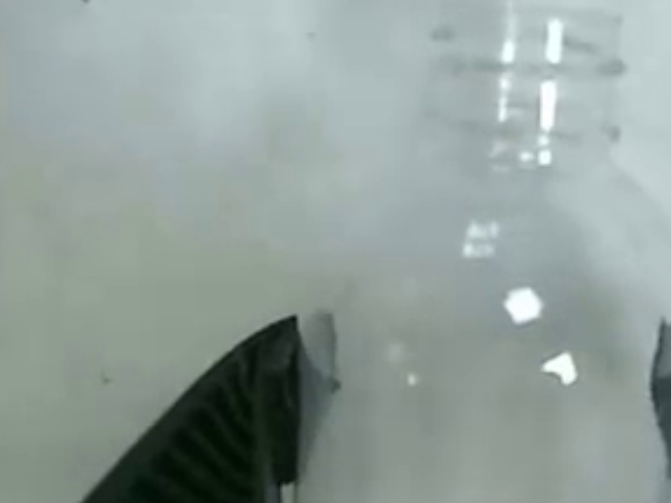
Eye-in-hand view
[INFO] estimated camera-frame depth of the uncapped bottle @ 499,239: 12.8 cm
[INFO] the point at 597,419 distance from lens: 13.1 cm
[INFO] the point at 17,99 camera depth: 13.5 cm
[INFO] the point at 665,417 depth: 12.1 cm
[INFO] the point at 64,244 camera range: 14.0 cm
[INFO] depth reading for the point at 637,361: 12.9 cm
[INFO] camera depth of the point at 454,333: 13.0 cm
